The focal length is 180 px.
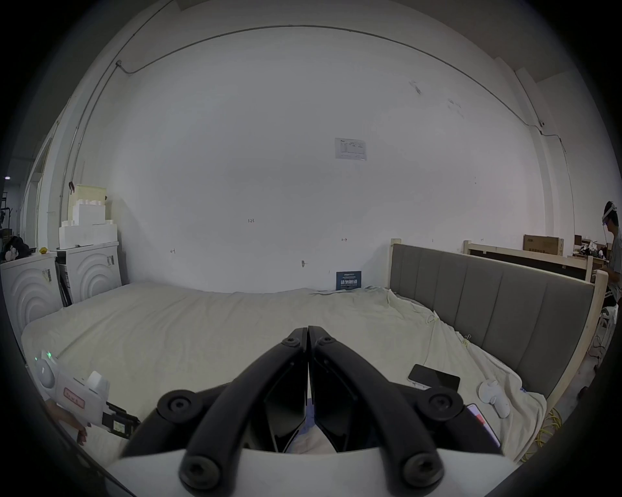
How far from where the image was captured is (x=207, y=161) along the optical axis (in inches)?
42.20

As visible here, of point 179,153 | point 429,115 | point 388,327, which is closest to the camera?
point 388,327

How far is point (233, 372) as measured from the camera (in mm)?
410

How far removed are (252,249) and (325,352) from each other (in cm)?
115.4

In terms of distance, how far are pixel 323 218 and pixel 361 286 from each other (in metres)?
0.534

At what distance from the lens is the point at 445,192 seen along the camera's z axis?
47.81 inches

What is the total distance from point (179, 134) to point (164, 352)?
1.498 m

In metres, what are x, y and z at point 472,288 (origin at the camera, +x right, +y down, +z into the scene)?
(0.545, 0.133, 0.459)

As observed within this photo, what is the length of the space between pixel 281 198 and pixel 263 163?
0.276 meters

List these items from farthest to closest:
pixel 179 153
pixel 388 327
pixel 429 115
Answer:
pixel 429 115 > pixel 179 153 > pixel 388 327

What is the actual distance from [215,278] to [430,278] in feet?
4.209

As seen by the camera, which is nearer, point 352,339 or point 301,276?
point 352,339

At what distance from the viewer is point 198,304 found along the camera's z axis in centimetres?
84.7

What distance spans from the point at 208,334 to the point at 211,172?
1.040 metres

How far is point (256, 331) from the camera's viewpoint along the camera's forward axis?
2.133 ft

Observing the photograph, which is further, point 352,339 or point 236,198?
point 236,198

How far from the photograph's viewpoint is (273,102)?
3.455 feet

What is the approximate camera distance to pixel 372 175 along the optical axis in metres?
1.167

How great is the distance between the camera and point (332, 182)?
3.790ft

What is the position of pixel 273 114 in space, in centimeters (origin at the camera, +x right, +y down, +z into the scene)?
(-26.7, -95.7, 106.8)

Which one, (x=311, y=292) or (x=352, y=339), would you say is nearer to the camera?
(x=352, y=339)

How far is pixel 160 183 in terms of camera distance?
3.456 feet

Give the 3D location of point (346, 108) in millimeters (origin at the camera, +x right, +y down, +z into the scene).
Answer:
(260, -1044, 1097)
